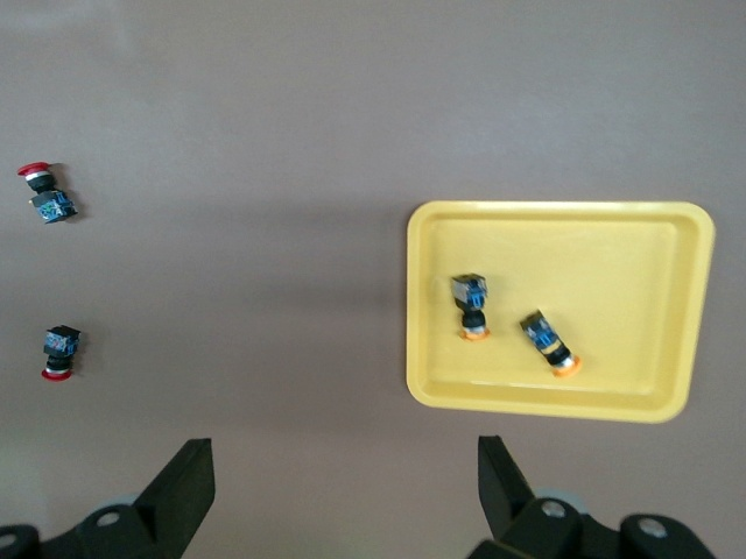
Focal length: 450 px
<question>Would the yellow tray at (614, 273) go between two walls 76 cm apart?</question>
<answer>Yep</answer>
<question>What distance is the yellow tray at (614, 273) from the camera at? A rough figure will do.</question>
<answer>53 cm</answer>
